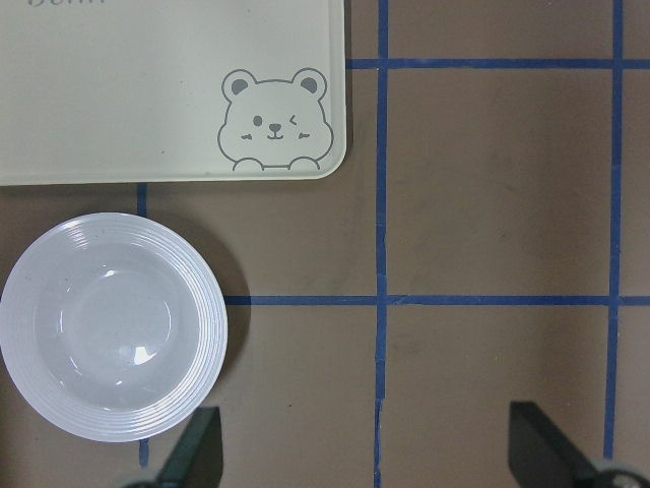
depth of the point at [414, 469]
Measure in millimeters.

490

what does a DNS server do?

Translates domain names to IP addresses

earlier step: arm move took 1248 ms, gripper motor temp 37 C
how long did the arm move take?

1248 ms

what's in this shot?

A round white dish and part of a cream tray with a cartoon bear sit on a brown surface marked with a blue grid, with dark gripper fingers at the bottom edge.

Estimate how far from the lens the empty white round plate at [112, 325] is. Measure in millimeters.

481

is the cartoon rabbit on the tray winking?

It's a bear, not a rabbit, and yes, it's winking

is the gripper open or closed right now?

Open, jaws wide apart

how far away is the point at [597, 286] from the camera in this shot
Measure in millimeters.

481

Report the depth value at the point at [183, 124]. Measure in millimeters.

475

